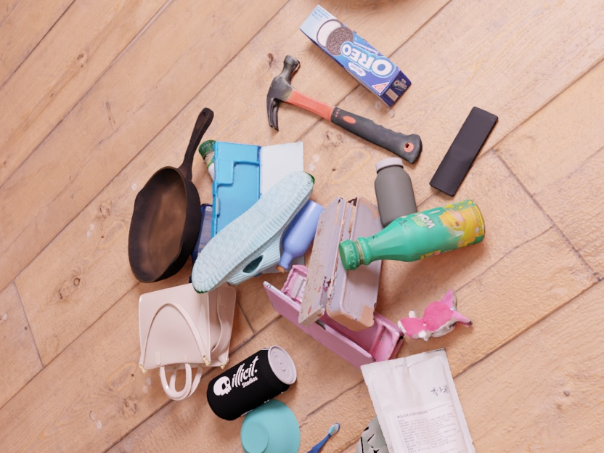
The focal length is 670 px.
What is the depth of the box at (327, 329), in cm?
106.0
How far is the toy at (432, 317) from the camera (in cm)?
99.8
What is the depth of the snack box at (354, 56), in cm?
114.6
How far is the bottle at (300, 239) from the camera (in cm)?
113.7
